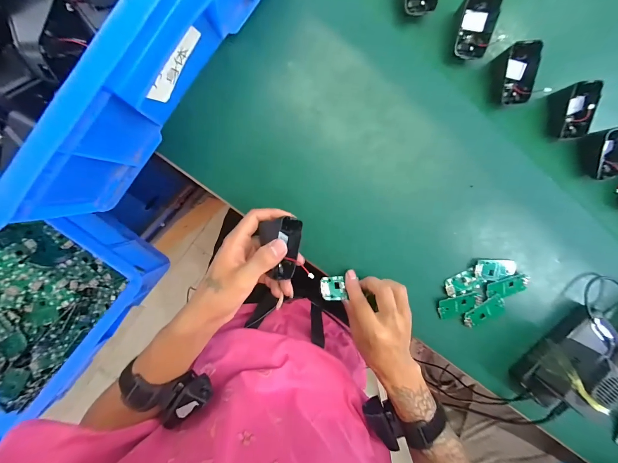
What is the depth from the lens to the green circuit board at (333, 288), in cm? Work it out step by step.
Edge pixels: (320, 292), (346, 292)
Physical size across the line of sight ≈ 3.4 cm
Size in the image = 346 − 320 = 26 px
Focal length ≈ 270 px
Distance from the camera = focal length × physical size / size in the image = 270 × 3.4 / 26 = 35.3 cm
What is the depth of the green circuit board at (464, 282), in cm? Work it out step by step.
Edge pixels: (447, 296), (481, 279)
Physical size across the line of sight ≈ 5.4 cm
Size in the image = √((481 − 447)² + (296 − 279)²) = 38 px
Distance from the camera = focal length × physical size / size in the image = 270 × 5.4 / 38 = 38.4 cm
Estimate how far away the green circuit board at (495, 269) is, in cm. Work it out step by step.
Edge pixels: (473, 269), (516, 271)
Physical size across the line of sight ≈ 6.1 cm
Size in the image = √((516 − 473)² + (271 − 269)²) = 43 px
Distance from the camera = focal length × physical size / size in the image = 270 × 6.1 / 43 = 38.3 cm
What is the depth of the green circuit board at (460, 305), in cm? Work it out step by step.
Edge pixels: (437, 310), (477, 300)
Physical size across the line of sight ≈ 6.0 cm
Size in the image = √((477 − 437)² + (310 − 300)²) = 41 px
Distance from the camera = focal length × physical size / size in the image = 270 × 6.0 / 41 = 39.5 cm
